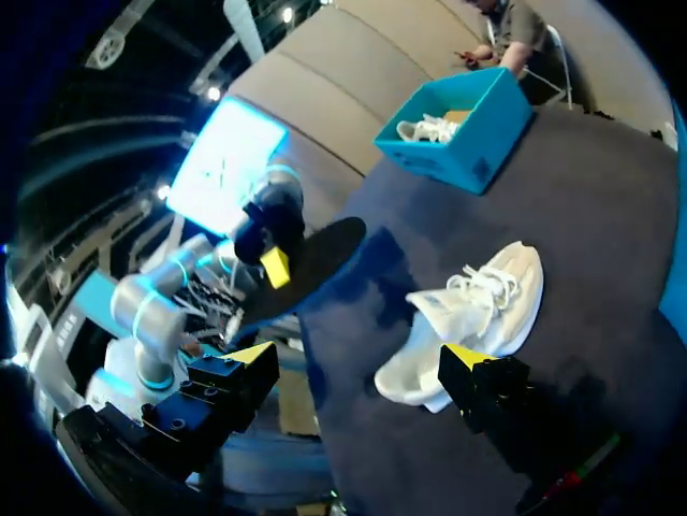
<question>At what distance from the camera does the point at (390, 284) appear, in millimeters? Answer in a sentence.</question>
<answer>The depth of the point at (390, 284) is 513 millimeters.</answer>
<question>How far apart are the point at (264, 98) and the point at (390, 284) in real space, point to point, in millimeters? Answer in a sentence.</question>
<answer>Measured point to point, the point at (264, 98) and the point at (390, 284) are 1850 millimeters apart.</answer>
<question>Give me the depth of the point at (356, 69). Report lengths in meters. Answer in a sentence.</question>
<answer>The range from the camera to the point at (356, 69) is 1.544 meters.</answer>
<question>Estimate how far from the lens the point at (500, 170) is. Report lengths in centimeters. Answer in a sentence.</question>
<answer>Relative to the camera, the point at (500, 170) sits at a depth of 38.1 centimeters.</answer>
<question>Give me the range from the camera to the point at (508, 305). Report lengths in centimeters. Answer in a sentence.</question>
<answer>The point at (508, 305) sits 23.2 centimeters from the camera.</answer>
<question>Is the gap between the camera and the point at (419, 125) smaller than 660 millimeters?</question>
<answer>Yes</answer>
